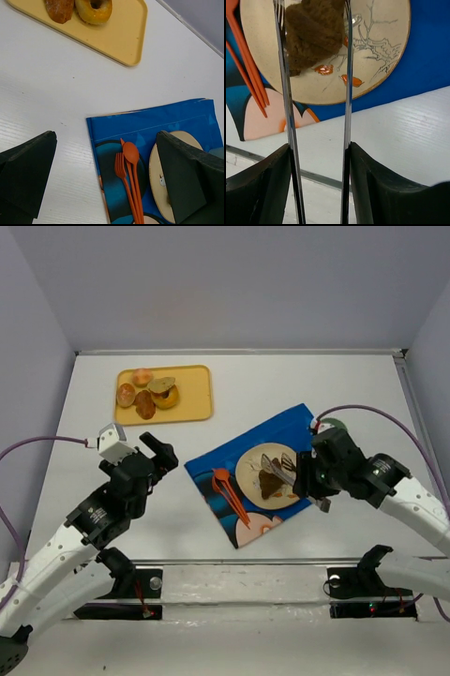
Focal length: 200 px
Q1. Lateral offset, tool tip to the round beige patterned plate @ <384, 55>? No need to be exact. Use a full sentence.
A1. The side offset from the fingertips to the round beige patterned plate @ <384, 55> works out to 7 cm to the right.

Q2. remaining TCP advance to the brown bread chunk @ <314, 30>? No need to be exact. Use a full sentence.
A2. Only counting the approach direction, the brown bread chunk @ <314, 30> is forward of the fingertip plane by 13 cm.

